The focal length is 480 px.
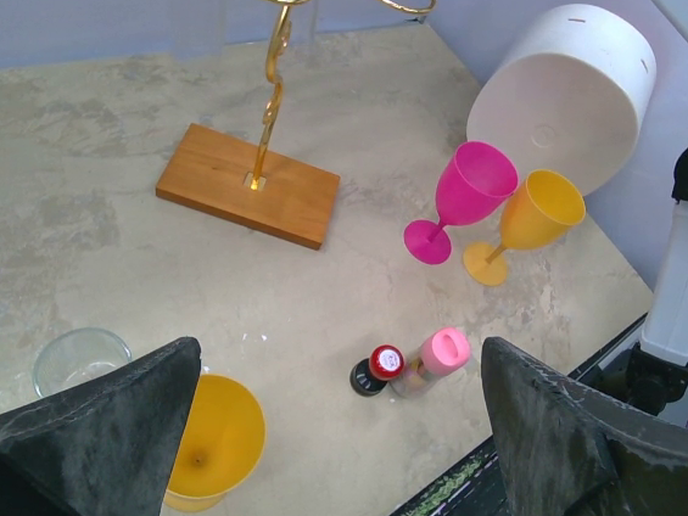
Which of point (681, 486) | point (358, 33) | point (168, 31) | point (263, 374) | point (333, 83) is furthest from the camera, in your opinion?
point (358, 33)

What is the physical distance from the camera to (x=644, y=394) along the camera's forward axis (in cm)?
52.3

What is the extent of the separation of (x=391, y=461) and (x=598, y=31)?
62.2 centimetres

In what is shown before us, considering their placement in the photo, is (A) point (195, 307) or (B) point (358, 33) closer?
(A) point (195, 307)

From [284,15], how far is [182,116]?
313 millimetres

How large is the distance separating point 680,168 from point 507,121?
1.066 feet

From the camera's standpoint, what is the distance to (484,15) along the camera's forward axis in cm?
91.4

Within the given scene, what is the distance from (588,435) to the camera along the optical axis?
7.7cm

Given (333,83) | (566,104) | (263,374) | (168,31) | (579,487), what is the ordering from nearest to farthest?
1. (579,487)
2. (263,374)
3. (566,104)
4. (168,31)
5. (333,83)

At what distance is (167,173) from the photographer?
1.944 ft

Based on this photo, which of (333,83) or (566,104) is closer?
(566,104)

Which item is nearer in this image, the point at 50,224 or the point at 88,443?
the point at 88,443

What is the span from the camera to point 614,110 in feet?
1.96

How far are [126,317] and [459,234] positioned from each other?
0.47 m

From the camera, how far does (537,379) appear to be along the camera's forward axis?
0.338 feet

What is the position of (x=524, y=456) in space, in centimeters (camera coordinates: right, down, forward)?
(4.2, 4.6, 10.6)

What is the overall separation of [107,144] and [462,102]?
0.60 metres

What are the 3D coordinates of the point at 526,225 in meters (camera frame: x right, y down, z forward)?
(0.221, -0.039, 0.564)

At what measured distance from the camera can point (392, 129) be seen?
31.01 inches

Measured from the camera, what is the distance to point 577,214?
0.56m

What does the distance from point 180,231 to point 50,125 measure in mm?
215

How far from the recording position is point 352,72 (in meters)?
0.83

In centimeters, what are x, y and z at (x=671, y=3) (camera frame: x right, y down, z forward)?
(25.9, -20.2, 36.3)
